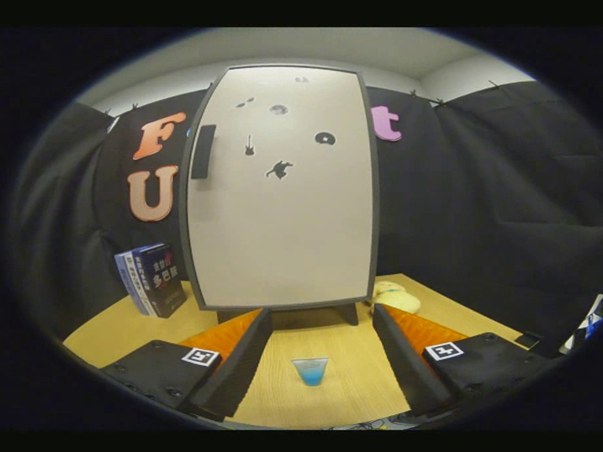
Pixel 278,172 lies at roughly 415 millimetres from the camera.
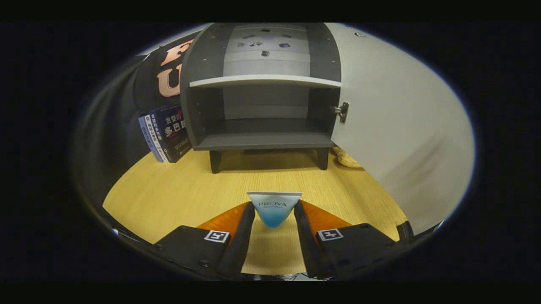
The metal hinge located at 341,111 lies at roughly 350 millimetres from the camera.
